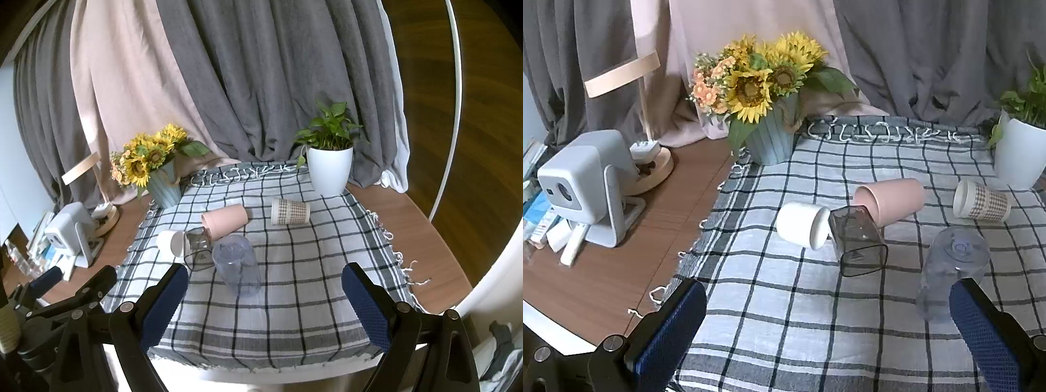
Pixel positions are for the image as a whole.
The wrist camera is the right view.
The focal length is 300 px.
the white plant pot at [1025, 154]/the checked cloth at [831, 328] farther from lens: the white plant pot
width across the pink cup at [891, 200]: 69 millimetres
